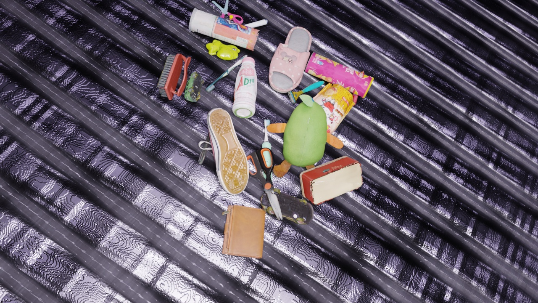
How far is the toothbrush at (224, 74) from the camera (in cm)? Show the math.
Edge pixels: (206, 91), (246, 55)
True size across the view ≈ 16.7 cm
Apparent size = √((246 − 206)² + (91 − 55)²) = 54 px
Focal length ≈ 390 px
Distance = focal length × true size ÷ apparent size = 390 × 16.7 ÷ 54 = 120.6 cm
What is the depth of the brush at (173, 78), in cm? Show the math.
Edge pixels: (182, 54), (167, 98)
True size across the view ≈ 13.7 cm
Apparent size = √((182 − 167)² + (98 − 54)²) = 46 px
Distance = focal length × true size ÷ apparent size = 390 × 13.7 ÷ 46 = 116.2 cm
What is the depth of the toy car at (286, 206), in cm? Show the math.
Edge pixels: (261, 197), (313, 216)
True size across the view ≈ 15.4 cm
Apparent size = √((313 − 261)² + (216 − 197)²) = 55 px
Distance = focal length × true size ÷ apparent size = 390 × 15.4 ÷ 55 = 109.2 cm
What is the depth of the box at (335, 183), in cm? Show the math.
Edge pixels: (301, 191), (361, 168)
True size across the view ≈ 18.1 cm
Apparent size = √((361 − 301)² + (191 − 168)²) = 64 px
Distance = focal length × true size ÷ apparent size = 390 × 18.1 ÷ 64 = 110.3 cm
